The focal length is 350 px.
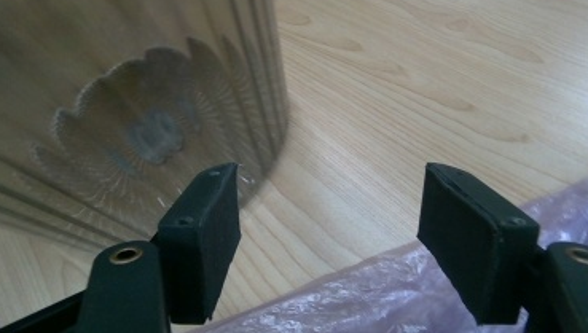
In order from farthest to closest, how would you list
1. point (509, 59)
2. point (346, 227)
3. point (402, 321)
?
point (509, 59), point (346, 227), point (402, 321)

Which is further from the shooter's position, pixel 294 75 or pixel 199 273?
pixel 294 75

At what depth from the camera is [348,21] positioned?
254mm

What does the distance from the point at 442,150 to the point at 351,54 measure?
0.093m

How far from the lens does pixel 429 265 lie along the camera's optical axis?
16.0 centimetres

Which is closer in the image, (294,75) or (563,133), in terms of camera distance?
(563,133)

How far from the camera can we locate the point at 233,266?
6.91 inches

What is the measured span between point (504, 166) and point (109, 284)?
0.187m

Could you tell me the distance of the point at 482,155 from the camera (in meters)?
0.184

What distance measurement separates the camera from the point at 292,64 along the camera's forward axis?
0.787 feet

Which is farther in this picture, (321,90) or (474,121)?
(321,90)

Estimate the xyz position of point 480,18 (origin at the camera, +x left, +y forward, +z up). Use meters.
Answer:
(-0.129, 0.235, 0.103)

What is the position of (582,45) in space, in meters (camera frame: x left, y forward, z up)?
(-0.180, 0.211, 0.076)

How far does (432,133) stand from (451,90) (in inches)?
1.37

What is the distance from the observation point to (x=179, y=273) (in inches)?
2.78

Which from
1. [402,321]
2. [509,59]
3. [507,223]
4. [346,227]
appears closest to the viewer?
[507,223]

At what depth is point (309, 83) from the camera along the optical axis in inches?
9.00

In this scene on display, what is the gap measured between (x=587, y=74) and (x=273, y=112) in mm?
187

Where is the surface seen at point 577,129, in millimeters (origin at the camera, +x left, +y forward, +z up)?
(-153, 182, 20)

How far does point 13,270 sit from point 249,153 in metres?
0.148

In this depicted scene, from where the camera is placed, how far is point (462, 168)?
182 mm

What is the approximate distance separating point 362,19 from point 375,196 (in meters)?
0.142

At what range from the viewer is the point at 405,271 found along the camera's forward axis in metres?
0.161
